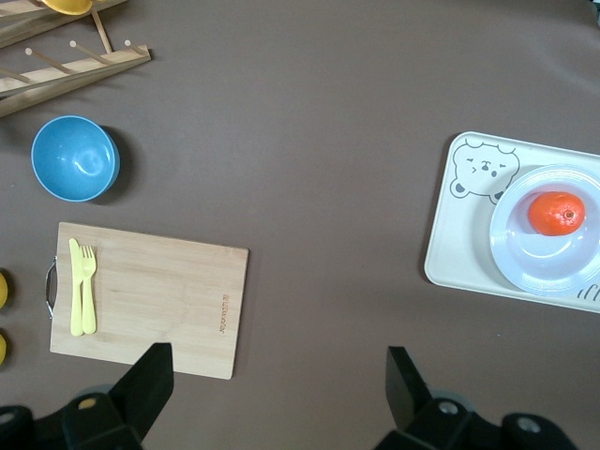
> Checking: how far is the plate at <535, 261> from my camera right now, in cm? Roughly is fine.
63
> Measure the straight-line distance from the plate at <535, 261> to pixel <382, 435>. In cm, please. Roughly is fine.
42
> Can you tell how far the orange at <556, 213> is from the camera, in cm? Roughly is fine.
57
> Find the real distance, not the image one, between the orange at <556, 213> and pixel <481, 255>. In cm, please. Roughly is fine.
13
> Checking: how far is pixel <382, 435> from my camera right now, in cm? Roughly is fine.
67
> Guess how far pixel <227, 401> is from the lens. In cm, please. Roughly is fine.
67
